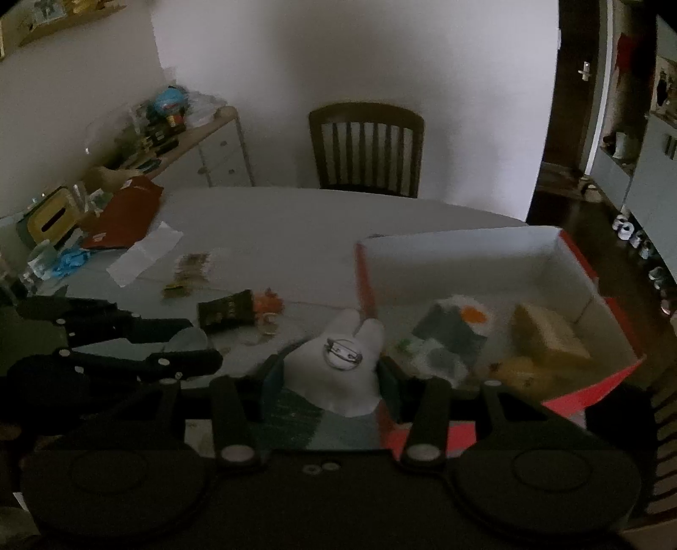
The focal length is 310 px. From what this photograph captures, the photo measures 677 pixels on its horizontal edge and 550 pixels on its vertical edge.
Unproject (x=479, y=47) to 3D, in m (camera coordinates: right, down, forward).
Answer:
(0.506, -0.834, 0.754)

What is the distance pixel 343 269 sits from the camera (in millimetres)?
463

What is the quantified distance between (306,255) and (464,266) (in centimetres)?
24.0

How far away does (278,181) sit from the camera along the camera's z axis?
54.88 inches

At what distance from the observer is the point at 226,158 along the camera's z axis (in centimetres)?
115.2

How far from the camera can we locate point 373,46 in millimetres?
860

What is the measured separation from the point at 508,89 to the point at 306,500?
1.265m

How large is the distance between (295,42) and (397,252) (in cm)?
105.4

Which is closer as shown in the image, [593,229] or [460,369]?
[460,369]

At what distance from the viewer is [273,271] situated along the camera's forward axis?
1.552ft

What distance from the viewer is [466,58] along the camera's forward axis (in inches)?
31.55

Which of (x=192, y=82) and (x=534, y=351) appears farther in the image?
(x=192, y=82)

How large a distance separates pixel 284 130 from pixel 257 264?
0.946 m

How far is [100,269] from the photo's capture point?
0.537 metres

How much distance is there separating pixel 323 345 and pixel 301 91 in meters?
1.210

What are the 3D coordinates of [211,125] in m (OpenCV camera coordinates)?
(-0.485, -0.655, 1.067)

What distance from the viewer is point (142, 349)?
39.0 cm

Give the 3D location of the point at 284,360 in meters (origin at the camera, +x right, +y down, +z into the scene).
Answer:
(-0.022, 0.032, 0.140)

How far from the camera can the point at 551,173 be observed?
2.125 meters

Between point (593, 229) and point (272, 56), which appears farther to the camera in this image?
point (593, 229)

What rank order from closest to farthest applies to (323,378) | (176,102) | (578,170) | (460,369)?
(323,378)
(460,369)
(176,102)
(578,170)

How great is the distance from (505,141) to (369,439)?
118.5cm

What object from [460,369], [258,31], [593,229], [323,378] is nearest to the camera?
[323,378]
